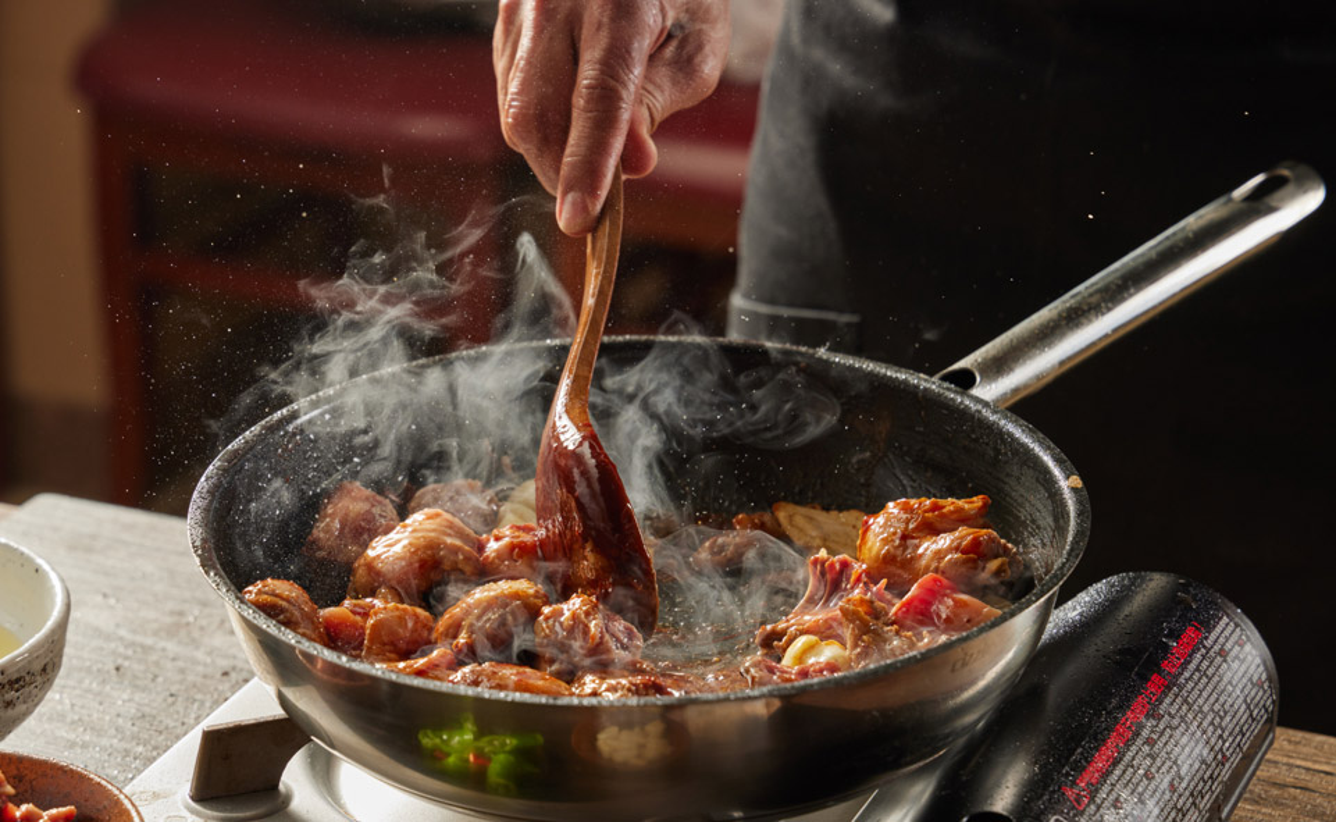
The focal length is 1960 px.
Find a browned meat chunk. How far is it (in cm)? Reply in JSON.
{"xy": [937, 545], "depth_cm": 58.8}
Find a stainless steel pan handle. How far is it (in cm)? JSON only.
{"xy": [1140, 285], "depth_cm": 64.1}
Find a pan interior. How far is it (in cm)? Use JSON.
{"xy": [652, 436], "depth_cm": 69.0}
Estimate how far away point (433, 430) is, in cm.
65.8
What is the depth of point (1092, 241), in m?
0.773
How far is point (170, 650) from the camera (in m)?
0.656
